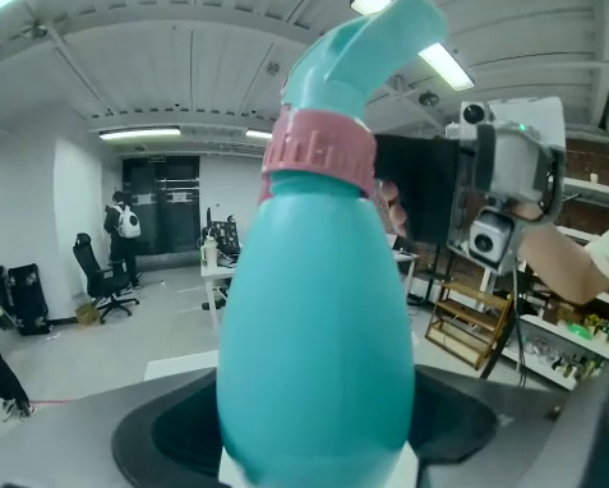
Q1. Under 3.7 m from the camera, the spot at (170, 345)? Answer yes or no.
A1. yes

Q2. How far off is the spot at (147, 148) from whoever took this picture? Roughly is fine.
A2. about 3.3 m

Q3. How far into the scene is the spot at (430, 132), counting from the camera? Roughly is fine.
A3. about 2.6 m

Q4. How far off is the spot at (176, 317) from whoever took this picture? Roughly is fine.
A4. about 2.1 m

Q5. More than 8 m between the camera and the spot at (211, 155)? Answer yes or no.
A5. no

